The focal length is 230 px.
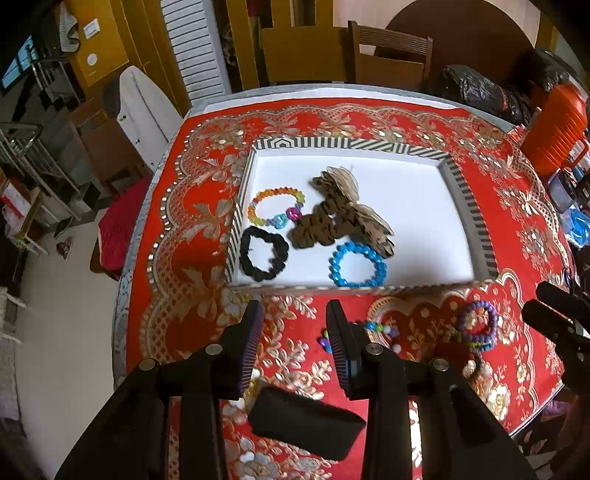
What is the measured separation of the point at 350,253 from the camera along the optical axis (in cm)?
26.4

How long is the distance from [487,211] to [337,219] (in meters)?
0.29

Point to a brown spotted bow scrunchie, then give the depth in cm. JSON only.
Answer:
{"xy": [343, 218], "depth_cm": 26.3}

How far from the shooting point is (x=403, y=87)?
0.74 meters

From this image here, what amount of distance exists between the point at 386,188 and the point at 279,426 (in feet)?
1.07

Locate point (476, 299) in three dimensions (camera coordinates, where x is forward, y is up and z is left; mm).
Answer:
(226, -69, -241)

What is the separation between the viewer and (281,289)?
220 mm

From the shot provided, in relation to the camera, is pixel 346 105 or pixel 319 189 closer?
pixel 319 189

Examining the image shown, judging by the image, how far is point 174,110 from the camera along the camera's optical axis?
729 millimetres

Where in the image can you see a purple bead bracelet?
(478, 325)

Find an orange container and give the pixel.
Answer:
[557, 126]

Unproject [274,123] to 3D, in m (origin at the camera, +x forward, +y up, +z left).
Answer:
(0.403, 0.249, 0.043)

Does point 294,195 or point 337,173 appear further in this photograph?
point 294,195

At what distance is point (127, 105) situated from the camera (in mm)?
542

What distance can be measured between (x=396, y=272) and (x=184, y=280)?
261mm

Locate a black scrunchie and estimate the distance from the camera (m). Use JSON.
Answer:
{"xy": [264, 259], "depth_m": 0.265}

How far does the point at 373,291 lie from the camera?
0.22 meters

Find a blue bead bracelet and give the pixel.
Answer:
[358,266]

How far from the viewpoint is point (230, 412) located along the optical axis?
0.19m

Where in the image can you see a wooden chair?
(391, 52)

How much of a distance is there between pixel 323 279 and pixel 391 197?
0.523 feet

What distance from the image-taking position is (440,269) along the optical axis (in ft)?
0.81

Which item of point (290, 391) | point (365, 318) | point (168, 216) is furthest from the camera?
point (168, 216)
